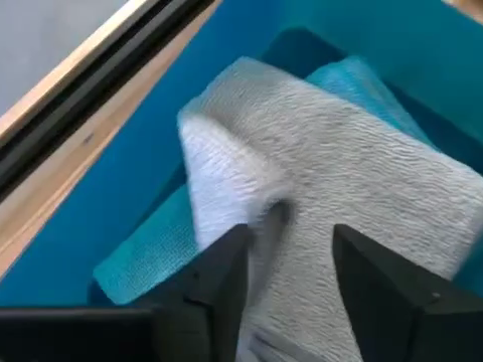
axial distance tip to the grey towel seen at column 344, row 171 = 2.2 inches
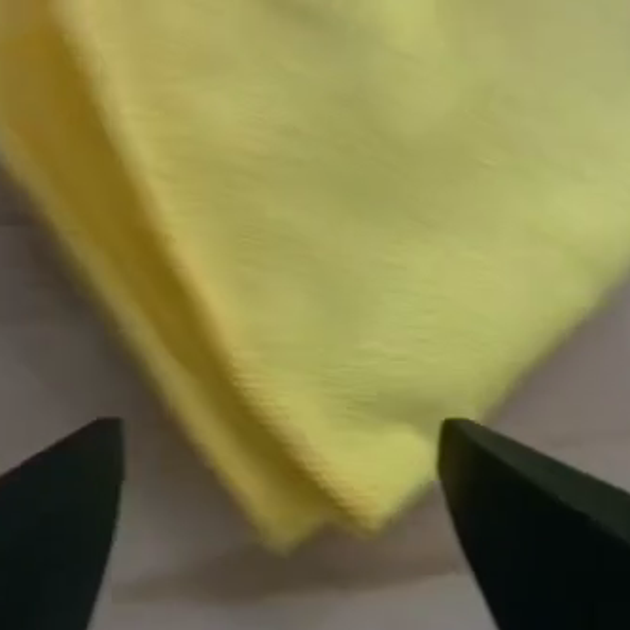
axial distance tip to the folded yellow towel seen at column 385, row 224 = 2.2 inches
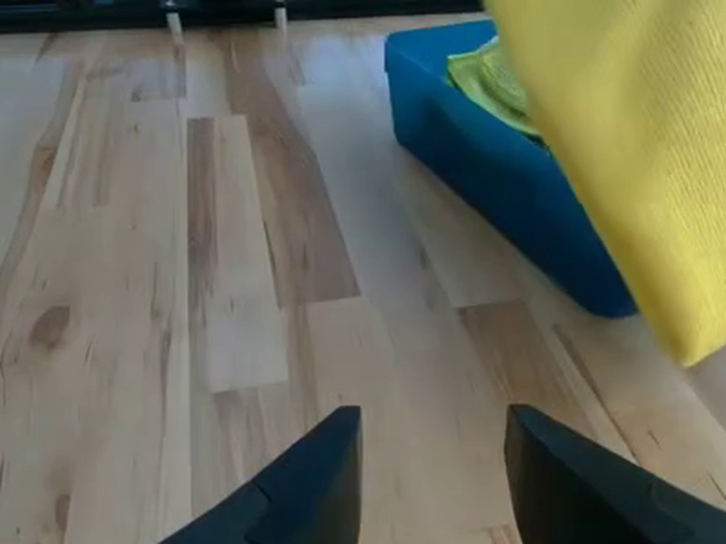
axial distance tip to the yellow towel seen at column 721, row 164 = 4.3 inches
